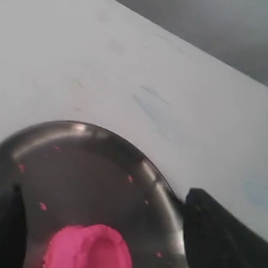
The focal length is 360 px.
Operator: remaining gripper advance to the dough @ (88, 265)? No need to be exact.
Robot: About 5 in.
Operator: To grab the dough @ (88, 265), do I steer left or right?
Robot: Left.
